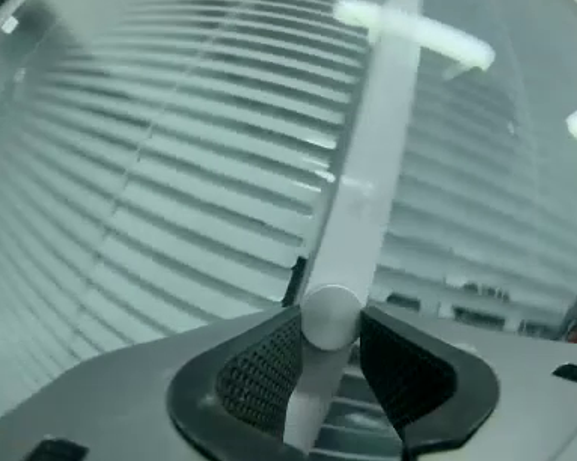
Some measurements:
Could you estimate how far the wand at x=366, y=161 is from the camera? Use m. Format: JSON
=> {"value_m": 0.12}
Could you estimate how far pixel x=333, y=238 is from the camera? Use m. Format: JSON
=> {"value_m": 0.11}
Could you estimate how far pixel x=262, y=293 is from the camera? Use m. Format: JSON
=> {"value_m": 0.15}
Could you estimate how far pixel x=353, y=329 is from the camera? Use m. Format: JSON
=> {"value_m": 0.10}
